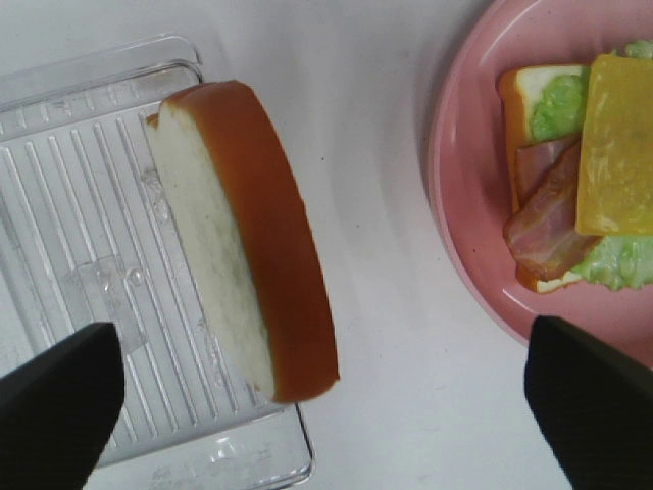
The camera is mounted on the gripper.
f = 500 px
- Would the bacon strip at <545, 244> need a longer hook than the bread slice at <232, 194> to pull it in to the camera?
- Yes.
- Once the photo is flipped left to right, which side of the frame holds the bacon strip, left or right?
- Left.
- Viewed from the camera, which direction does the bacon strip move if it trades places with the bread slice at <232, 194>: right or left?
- Left.
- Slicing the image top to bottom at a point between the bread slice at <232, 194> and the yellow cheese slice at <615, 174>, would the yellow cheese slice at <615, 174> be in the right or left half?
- Right.
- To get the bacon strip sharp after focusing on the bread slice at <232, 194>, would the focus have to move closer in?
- No.
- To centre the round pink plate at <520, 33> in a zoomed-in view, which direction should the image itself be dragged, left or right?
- Left.
